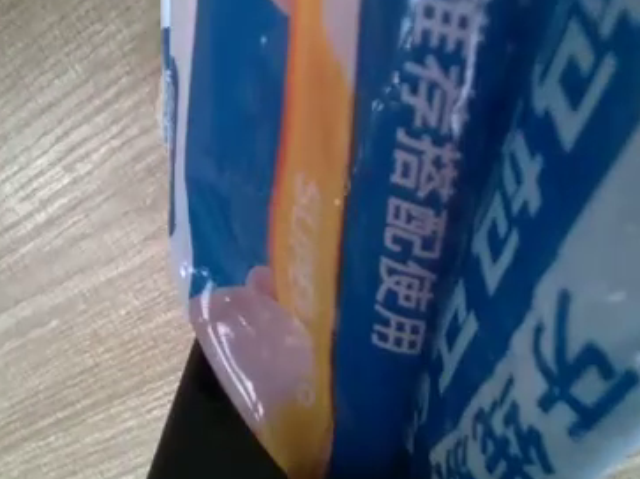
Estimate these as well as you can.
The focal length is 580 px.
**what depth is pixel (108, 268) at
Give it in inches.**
Close to 6.7 in.

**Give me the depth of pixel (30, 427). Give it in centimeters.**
About 18.2 cm.

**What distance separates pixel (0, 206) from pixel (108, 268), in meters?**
Somewhere around 0.040 m.

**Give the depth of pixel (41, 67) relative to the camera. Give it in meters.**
Roughly 0.163 m from the viewpoint.

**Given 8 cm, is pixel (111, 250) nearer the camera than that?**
nope

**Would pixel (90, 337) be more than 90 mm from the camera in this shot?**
yep

